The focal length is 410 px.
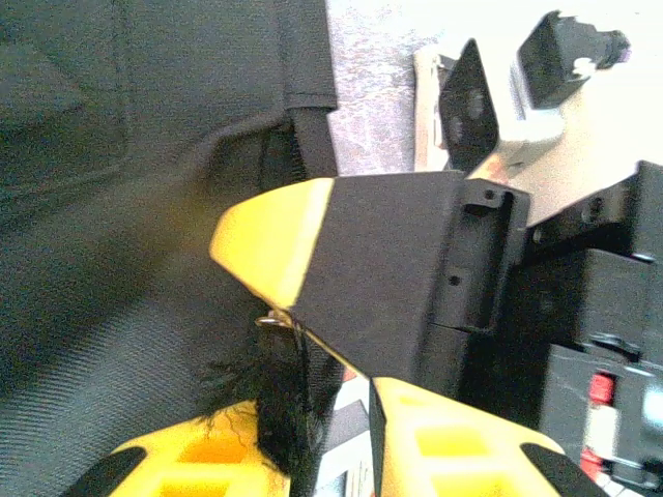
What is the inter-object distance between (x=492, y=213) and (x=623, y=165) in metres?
0.04

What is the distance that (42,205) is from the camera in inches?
3.82

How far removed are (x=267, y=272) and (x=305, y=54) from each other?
2.70 inches

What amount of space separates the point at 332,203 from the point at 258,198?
2.3 centimetres

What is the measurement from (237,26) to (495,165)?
0.09 meters

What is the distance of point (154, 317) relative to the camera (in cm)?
11.7

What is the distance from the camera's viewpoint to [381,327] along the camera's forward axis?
9.6 centimetres

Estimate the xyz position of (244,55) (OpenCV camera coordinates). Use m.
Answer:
(-0.023, -0.055, 0.115)

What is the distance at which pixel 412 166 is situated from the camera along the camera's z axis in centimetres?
31.6

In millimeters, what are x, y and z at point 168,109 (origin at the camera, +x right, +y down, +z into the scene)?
(-42, -37, 107)

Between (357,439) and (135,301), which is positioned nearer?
(135,301)

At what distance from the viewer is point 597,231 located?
8.8 centimetres

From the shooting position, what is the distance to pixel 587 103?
122mm

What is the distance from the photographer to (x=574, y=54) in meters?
0.12

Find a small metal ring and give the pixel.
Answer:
(271, 320)

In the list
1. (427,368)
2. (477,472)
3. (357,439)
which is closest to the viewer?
(477,472)

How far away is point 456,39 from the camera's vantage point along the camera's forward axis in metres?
0.34
